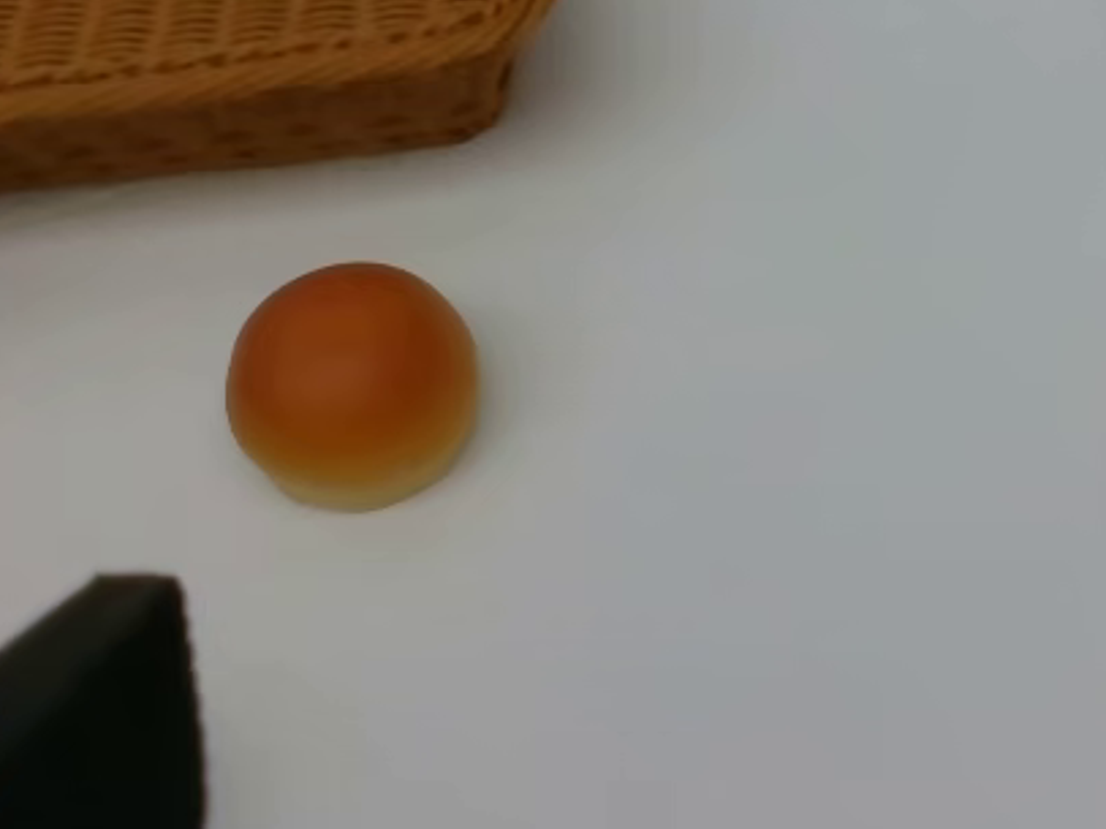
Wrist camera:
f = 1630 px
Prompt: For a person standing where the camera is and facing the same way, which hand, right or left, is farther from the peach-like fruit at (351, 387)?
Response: Right.

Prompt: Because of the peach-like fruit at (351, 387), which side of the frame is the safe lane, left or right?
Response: Right.

